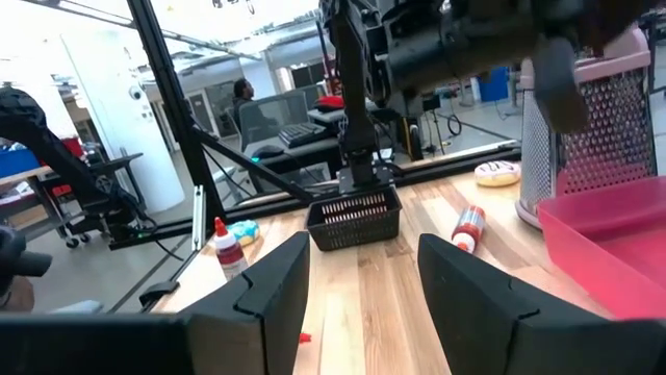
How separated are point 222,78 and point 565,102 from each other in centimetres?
495.4

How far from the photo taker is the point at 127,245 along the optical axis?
32.17 inches

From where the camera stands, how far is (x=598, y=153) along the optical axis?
390mm

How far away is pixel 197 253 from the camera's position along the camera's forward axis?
68.2 cm

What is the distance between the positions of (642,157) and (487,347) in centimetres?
46.8

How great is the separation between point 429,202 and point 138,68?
3997 millimetres

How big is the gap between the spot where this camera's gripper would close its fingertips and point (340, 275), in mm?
381

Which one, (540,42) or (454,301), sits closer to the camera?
(454,301)

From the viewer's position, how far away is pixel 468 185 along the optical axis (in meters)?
0.672

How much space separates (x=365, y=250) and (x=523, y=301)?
468 mm

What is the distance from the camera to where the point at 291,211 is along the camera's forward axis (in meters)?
0.788

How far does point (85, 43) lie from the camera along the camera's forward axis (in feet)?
11.064

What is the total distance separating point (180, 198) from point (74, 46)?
5.978 feet

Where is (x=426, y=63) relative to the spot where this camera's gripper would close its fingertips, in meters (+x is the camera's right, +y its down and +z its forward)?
(0.064, -0.120, 0.161)

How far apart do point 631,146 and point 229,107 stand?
15.612 ft

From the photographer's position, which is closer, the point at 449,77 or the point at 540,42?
the point at 540,42

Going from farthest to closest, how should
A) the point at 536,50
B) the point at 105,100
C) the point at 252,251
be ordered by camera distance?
the point at 105,100
the point at 252,251
the point at 536,50

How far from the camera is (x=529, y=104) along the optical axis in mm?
421

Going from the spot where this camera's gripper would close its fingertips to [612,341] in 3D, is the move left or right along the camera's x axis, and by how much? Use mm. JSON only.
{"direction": "right", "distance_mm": 22}

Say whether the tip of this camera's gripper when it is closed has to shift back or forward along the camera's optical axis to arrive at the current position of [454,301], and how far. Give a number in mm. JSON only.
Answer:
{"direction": "back", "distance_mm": 30}

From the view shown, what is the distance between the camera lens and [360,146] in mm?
709

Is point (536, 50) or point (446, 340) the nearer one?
point (446, 340)

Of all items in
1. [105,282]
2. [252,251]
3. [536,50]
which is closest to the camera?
[536,50]

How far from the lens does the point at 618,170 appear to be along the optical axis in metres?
0.393

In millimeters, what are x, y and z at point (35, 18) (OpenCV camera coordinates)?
(-2947, -1694, 3323)

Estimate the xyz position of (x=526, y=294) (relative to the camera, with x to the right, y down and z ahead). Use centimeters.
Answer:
(3.7, 2.0, 6.4)

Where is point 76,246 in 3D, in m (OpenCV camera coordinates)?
(-2.943, 0.656, 3.830)
